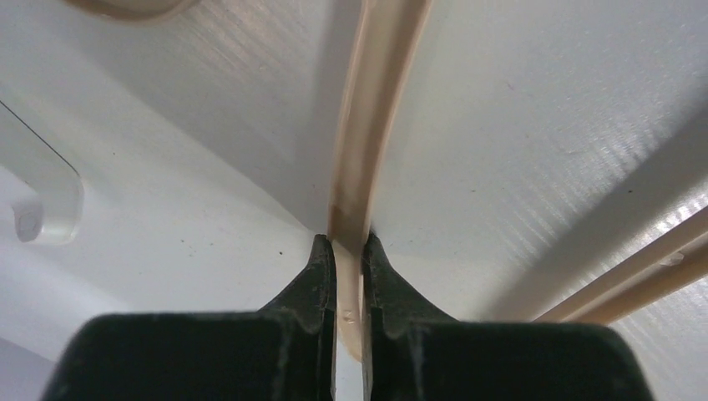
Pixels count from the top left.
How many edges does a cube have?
Twelve edges
Between the white worktop near column 543, row 109 and the surface at column 161, row 206, how much farther out is the latter? Tell me briefly.
Roughly 6.9 centimetres.
How far does the camera sit from the surface at column 642, row 40? Tell me briefly.
I'd estimate 7.8 centimetres.
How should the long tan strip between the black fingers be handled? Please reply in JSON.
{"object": "long tan strip", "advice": ["grip it gently but firmly across its narrow width", "lift slowly so it does not twist or swing", "avoid bending it"]}
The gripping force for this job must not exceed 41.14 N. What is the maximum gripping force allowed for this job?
The gripping force must not exceed 41.14 N.
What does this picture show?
It is a close view of two black gripper fingers at a long tan strip over a whitish surface, with more tan pieces near the edges and a pale, round-ended piece on the left.
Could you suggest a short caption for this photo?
Black gripper fingers close around a slim tan strip above a pale surface.
